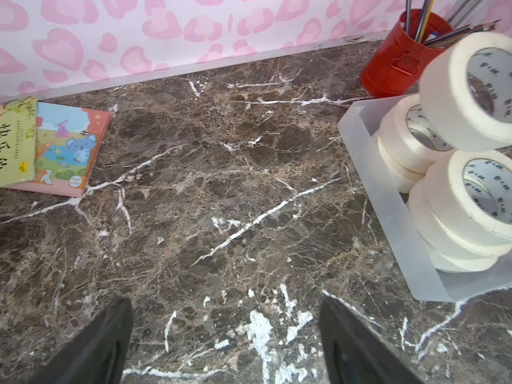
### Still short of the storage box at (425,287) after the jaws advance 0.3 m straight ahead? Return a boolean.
False

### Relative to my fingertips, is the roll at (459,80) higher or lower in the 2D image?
Higher.

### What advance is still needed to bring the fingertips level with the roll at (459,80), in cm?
19.8 cm.

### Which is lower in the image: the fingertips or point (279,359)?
Point (279,359).

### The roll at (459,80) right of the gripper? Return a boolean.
True

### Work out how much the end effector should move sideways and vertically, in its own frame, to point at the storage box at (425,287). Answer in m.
0.262 m to the right, 0.184 m down.

